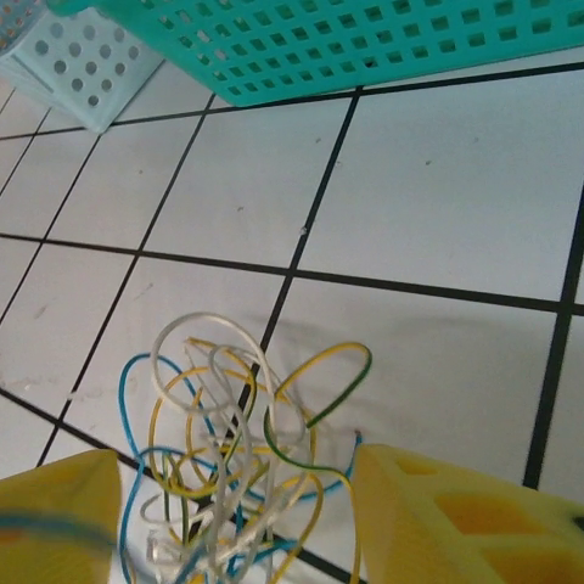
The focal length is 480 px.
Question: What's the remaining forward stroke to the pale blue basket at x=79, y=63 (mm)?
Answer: 279mm.

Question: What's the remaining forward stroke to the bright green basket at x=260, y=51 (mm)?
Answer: 177mm.

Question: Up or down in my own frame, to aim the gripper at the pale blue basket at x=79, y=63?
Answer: Up.

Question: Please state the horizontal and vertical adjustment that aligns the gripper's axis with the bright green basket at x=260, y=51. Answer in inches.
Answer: 0.6in right, 3.0in up.

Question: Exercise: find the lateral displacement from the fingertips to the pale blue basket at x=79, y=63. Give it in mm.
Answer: 97mm left.

